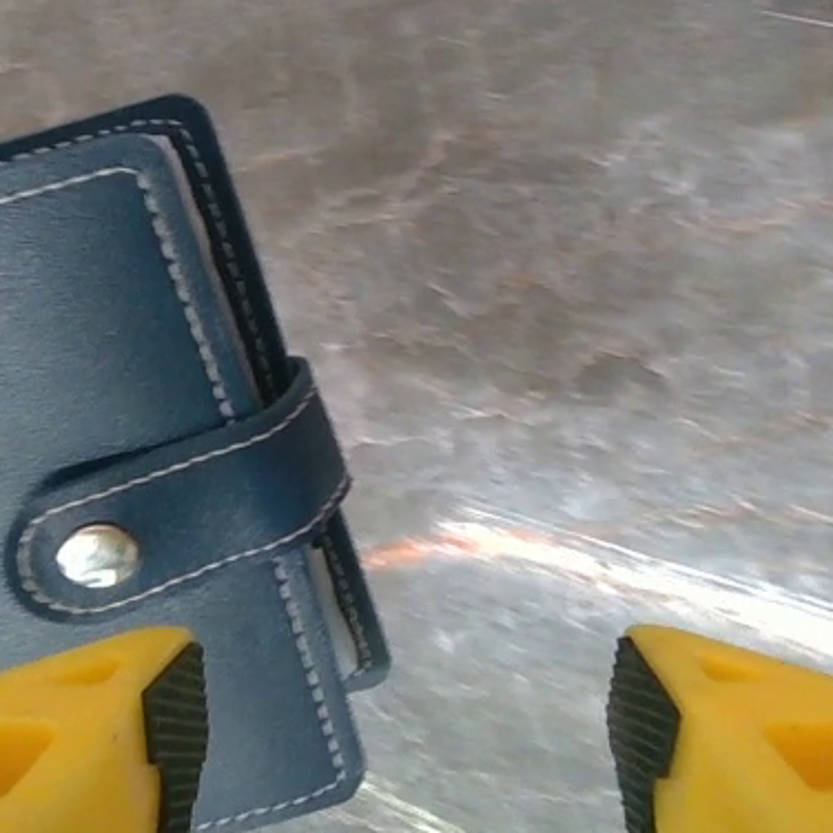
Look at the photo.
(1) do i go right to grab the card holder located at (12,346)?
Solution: No.
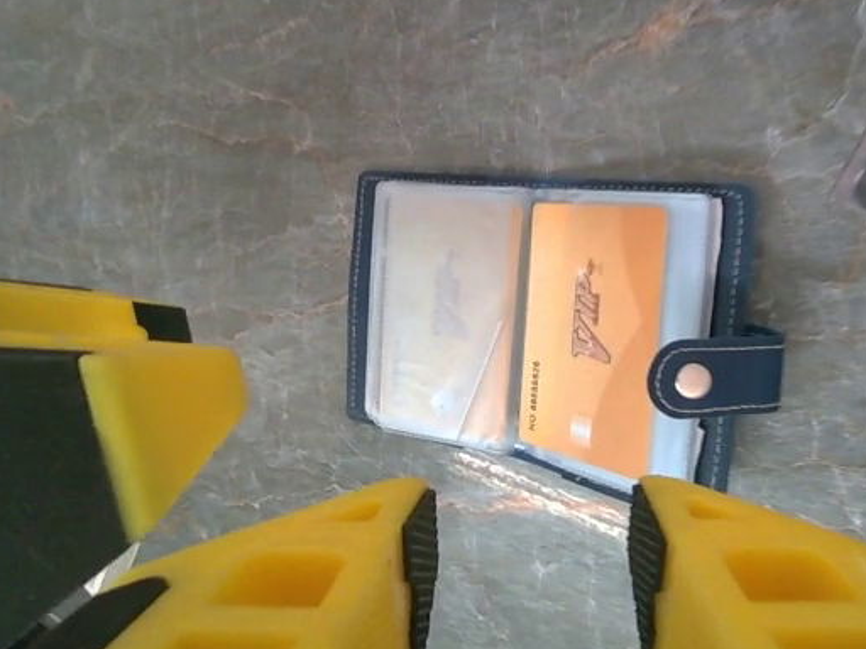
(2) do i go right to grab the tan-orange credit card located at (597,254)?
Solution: Yes.
